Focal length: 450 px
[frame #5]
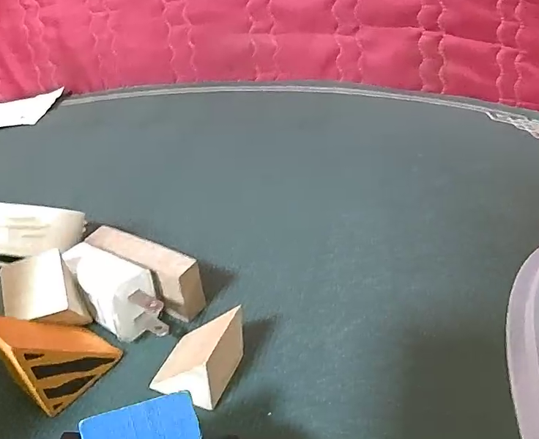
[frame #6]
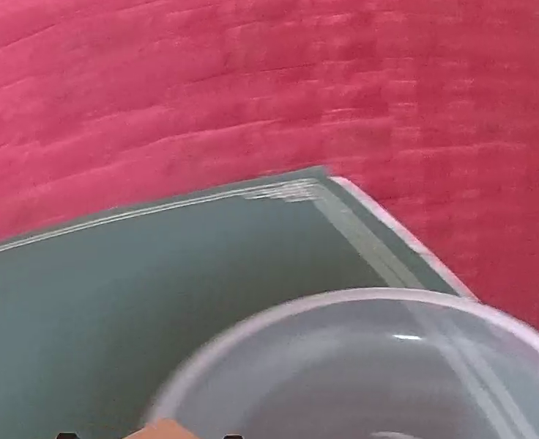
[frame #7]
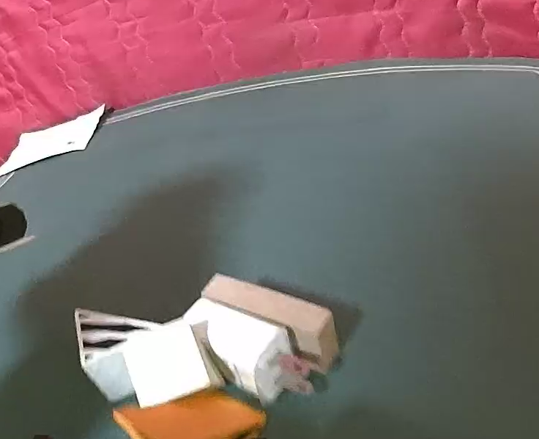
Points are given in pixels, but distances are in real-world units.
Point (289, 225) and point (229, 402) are 13 cm apart.
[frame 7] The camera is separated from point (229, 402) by 17 cm.
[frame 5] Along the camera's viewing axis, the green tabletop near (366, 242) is 25 cm out.
